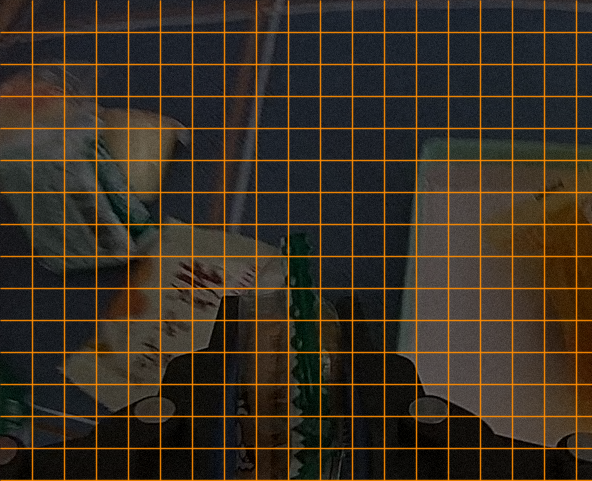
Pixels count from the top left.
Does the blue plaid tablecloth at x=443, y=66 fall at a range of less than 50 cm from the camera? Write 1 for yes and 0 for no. 1
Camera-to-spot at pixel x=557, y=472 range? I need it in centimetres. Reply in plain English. The spot at pixel x=557, y=472 is at a depth of 7 cm.
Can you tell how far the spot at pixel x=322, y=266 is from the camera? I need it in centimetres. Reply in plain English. The distance from the camera to the spot at pixel x=322, y=266 is 22 cm.
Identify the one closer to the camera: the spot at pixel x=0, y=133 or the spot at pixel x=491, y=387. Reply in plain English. Of the spot at pixel x=0, y=133 and the spot at pixel x=491, y=387, the shallower in depth is the spot at pixel x=491, y=387.
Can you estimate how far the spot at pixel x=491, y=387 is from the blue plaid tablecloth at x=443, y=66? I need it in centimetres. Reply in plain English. The straight-line distance between the blue plaid tablecloth at x=443, y=66 and the spot at pixel x=491, y=387 is 15 cm.
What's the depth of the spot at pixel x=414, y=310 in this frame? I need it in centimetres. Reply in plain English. As far as I can tell, the spot at pixel x=414, y=310 is 18 cm from the camera.
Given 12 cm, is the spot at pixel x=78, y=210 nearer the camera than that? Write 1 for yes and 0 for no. 0
